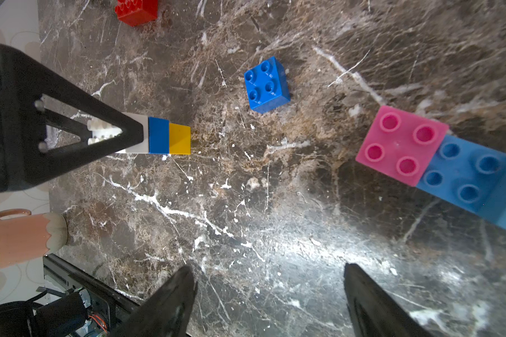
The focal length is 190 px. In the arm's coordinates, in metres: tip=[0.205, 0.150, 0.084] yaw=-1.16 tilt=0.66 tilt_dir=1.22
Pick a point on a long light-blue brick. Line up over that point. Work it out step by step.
Long light-blue brick: pixel (478, 180)
Spot straight below the gripper: (313, 229)
Error right in the image ≈ 0.093 m
Error up in the image ≈ 0.045 m
Image right, in the arm's axes = (cos(yaw), sin(yaw)) = (cos(-1.16), sin(-1.16)) = (0.399, -0.917)
Image up, in the arm's axes = (-sin(yaw), cos(yaw)) = (0.917, 0.399)
Move = error right × image right + error up × image up = 0.093 × (0.399, -0.917) + 0.045 × (0.917, 0.399) = (0.078, -0.067) m
Goal = tip + move = (0.205, 0.150) + (0.078, -0.067) = (0.283, 0.083) m
Distance to move = √(0.078² + (-0.067)²) = 0.103 m
Already lined up (within 0.02 m)? 0.103 ≥ 0.02, so no
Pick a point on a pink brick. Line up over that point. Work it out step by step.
Pink brick: pixel (401, 143)
Spot straight below the gripper: (313, 229)
Error right in the image ≈ 0.057 m
Error up in the image ≈ 0.063 m
Image right, in the arm's axes = (cos(yaw), sin(yaw)) = (cos(-1.16), sin(-1.16)) = (0.399, -0.917)
Image up, in the arm's axes = (-sin(yaw), cos(yaw)) = (0.917, 0.399)
Move = error right × image right + error up × image up = 0.057 × (0.399, -0.917) + 0.063 × (0.917, 0.399) = (0.081, -0.027) m
Goal = tip + move = (0.205, 0.150) + (0.081, -0.027) = (0.286, 0.123) m
Distance to move = √(0.081² + (-0.027)²) = 0.085 m
Already lined up (within 0.02 m)? 0.085 ≥ 0.02, so no
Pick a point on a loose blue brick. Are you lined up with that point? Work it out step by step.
Loose blue brick: pixel (267, 84)
Spot straight below the gripper: (313, 229)
Error right in the image ≈ -0.032 m
Error up in the image ≈ 0.111 m
Image right, in the arm's axes = (cos(yaw), sin(yaw)) = (cos(-1.16), sin(-1.16)) = (0.399, -0.917)
Image up, in the arm's axes = (-sin(yaw), cos(yaw)) = (0.917, 0.399)
Move = error right × image right + error up × image up = -0.032 × (0.399, -0.917) + 0.111 × (0.917, 0.399) = (0.089, 0.074) m
Goal = tip + move = (0.205, 0.150) + (0.089, 0.074) = (0.294, 0.224) m
Distance to move = √(0.089² + 0.074²) = 0.116 m
Lined up (within 0.02 m)? 0.116 ≥ 0.02, so no
